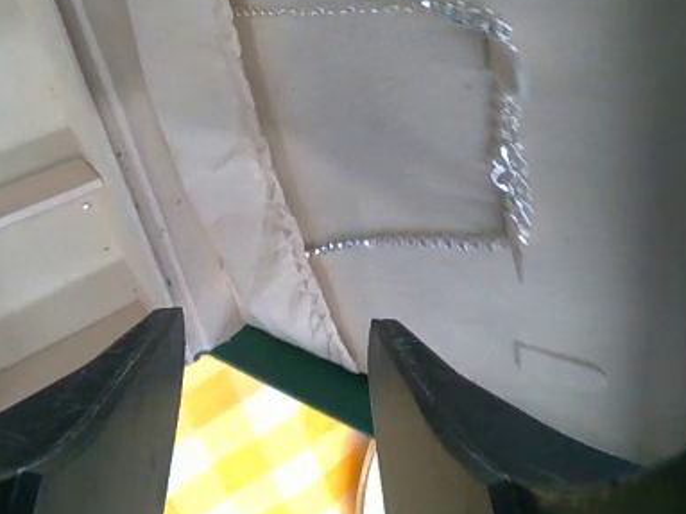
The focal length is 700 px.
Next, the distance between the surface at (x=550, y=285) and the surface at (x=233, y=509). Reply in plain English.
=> The Euclidean distance from the surface at (x=550, y=285) to the surface at (x=233, y=509) measures 26.8 cm.
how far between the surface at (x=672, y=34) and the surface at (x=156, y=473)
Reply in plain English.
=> The 3D distance between the surface at (x=672, y=34) and the surface at (x=156, y=473) comes to 11.0 cm.
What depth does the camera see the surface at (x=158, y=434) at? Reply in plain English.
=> The distance from the camera to the surface at (x=158, y=434) is 11.8 cm.
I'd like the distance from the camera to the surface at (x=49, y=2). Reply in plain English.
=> Along the camera's viewing axis, the surface at (x=49, y=2) is 18.6 cm out.
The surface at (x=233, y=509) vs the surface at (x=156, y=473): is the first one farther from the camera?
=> yes
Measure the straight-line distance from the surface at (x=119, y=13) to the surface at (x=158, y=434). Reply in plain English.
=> The estimated distance from the surface at (x=158, y=434) to the surface at (x=119, y=13) is 13.2 cm.
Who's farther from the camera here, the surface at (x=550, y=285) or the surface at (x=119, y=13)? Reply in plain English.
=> Between the surface at (x=550, y=285) and the surface at (x=119, y=13), the greater distance from the camera belongs to the surface at (x=119, y=13).
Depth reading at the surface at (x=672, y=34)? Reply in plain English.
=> The z-distance from the camera to the surface at (x=672, y=34) is 11.4 cm.
